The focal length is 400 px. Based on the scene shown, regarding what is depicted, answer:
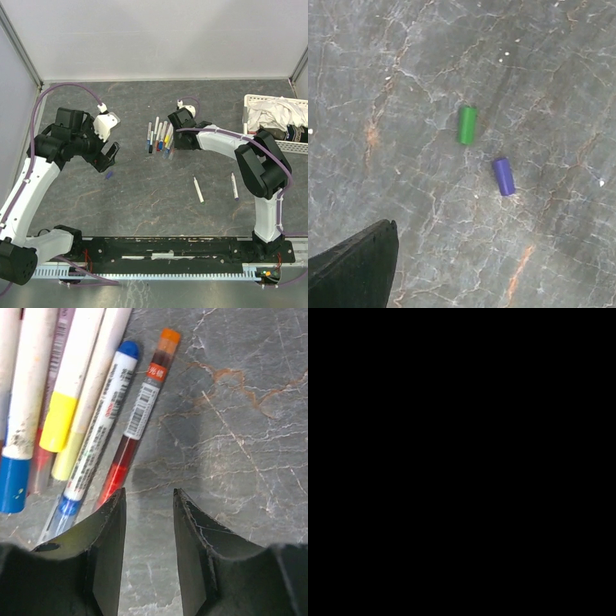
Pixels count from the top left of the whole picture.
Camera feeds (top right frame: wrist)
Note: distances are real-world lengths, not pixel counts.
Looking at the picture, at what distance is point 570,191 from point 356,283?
0.24 m

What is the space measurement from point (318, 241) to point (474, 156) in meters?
0.16

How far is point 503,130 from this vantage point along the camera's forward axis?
0.33m

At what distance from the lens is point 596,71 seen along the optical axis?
0.31m

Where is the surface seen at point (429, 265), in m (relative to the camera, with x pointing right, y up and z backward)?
(-0.029, -0.100, -0.357)

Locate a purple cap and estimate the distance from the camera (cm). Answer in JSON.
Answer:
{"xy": [503, 176], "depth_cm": 32.7}

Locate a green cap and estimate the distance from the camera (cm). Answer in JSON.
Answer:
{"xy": [467, 124], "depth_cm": 33.0}

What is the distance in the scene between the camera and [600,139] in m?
0.32

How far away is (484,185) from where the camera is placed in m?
0.34

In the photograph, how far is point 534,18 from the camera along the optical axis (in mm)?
321

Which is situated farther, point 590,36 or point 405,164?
point 405,164

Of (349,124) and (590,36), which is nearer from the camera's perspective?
(590,36)

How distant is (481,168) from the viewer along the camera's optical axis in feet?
1.11

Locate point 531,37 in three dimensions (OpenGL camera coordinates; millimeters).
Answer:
(57, 94, -322)

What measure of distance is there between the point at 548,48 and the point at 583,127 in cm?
7.0

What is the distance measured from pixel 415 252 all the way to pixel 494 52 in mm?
185

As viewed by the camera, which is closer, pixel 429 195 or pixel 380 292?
pixel 380 292

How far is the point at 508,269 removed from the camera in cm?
34.3

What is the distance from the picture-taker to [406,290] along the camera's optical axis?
1.193ft
